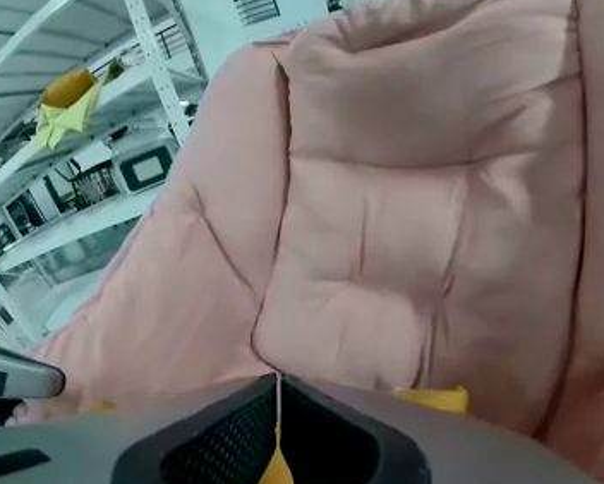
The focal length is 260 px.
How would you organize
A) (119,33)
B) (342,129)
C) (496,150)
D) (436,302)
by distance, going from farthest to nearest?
(119,33) > (342,129) > (436,302) > (496,150)

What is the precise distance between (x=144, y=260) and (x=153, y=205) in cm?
9.2

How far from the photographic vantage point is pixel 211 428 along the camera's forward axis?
0.062 m

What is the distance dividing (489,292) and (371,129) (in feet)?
0.673

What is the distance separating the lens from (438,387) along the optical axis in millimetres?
212

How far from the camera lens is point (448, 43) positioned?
19.9cm

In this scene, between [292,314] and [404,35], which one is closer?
[404,35]

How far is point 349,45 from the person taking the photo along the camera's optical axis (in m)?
0.266

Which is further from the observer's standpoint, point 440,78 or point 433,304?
point 433,304

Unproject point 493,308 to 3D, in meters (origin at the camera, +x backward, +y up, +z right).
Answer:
(-0.197, -0.056, 0.168)

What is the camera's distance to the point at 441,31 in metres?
0.201

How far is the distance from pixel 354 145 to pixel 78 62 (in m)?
1.658

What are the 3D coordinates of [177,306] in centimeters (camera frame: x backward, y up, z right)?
(-28.8, -7.8, -15.0)

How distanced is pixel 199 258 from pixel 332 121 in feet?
0.791

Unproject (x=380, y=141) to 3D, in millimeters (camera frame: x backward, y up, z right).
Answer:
(-279, 113, 88)

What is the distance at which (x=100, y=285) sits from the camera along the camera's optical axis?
0.920 feet

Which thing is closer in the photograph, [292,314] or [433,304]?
[433,304]

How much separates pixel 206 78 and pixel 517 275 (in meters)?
1.301

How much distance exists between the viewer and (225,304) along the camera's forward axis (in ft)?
1.086

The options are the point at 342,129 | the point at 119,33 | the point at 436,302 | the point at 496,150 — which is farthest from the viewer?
the point at 119,33

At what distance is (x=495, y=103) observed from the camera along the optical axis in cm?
19.3

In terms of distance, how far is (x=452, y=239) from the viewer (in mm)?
235

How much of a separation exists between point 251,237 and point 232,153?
121 millimetres
